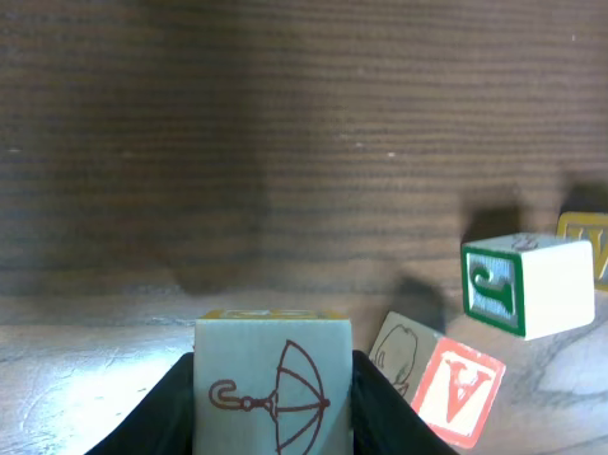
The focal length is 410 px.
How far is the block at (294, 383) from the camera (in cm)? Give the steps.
Physical size ≈ 3.0 cm
Edges: (193, 383), (350, 383)
Size in pixels = 350 − 193 = 157 px
Distance = focal length × physical size / size in pixels = 410 × 3.0 / 157 = 7.8 cm
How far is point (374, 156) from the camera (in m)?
0.149
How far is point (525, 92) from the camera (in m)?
0.165
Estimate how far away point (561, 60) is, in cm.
16.9
